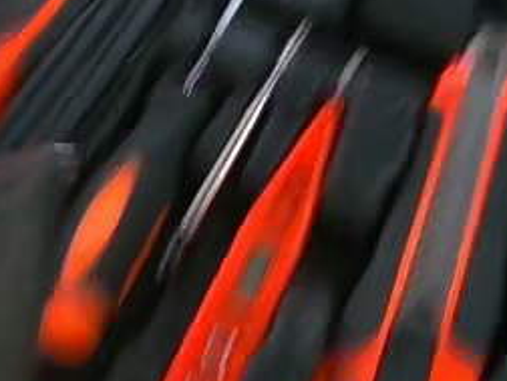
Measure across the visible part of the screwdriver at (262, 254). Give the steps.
Actual span ≈ 1.7 cm
Edge pixels: (233, 241), (294, 268)
Span in pixels = √((294 - 233)² + (268 - 241)²) = 67 px
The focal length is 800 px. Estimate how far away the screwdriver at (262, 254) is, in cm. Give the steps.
Depth = focal length × actual span / span in pixels = 800 × 1.7 / 67 = 20.3 cm
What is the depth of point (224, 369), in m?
0.19
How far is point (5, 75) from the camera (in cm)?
22.9
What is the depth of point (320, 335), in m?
0.20
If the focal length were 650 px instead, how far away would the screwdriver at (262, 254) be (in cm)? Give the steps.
Depth = focal length × actual span / span in pixels = 650 × 1.7 / 67 = 16.5 cm
